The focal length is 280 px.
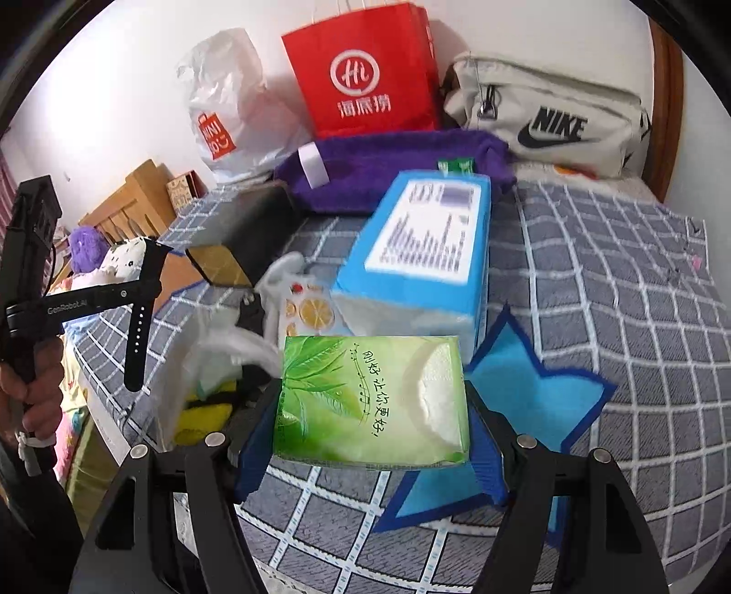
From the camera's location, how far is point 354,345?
0.111m

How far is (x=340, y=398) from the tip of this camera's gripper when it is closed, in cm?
3.3

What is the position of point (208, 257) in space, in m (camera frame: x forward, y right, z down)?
(0.253, -0.169, -0.055)

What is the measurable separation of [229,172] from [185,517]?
23.51 inches

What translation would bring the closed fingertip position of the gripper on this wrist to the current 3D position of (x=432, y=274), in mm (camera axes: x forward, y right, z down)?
(30, 35, -58)

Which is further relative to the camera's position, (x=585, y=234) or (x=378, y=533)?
(x=585, y=234)

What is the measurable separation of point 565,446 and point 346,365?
0.136 m

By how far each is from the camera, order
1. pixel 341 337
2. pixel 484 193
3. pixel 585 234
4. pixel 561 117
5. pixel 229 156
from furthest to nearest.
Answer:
pixel 229 156, pixel 561 117, pixel 585 234, pixel 484 193, pixel 341 337

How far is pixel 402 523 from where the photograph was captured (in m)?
0.123

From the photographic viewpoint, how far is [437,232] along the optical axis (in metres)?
0.180

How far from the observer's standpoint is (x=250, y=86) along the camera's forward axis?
0.345 metres

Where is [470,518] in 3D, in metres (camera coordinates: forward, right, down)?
(0.114, 0.053, 0.111)

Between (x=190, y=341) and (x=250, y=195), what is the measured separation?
190mm

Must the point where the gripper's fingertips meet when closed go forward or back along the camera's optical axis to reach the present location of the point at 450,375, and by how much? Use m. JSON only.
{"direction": "back", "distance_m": 0.027}

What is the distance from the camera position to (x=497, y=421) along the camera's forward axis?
0.081 m

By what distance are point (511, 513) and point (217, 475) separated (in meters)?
0.073

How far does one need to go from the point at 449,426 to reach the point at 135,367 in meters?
0.241

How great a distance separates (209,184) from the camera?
756 millimetres

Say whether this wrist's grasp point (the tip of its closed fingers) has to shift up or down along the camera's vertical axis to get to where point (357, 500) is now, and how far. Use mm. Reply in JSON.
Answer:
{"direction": "down", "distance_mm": 75}

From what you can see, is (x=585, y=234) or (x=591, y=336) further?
(x=585, y=234)

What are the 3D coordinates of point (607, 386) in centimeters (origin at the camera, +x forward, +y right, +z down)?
(13.2, 15.5, 5.0)

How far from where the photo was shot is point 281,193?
29.1 cm

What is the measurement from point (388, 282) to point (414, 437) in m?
0.095

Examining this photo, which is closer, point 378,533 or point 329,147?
point 378,533

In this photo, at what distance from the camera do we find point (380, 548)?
0.115 m

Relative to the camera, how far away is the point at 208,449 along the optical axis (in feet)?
0.209

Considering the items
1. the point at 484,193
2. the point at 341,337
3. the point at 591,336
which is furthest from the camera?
the point at 484,193
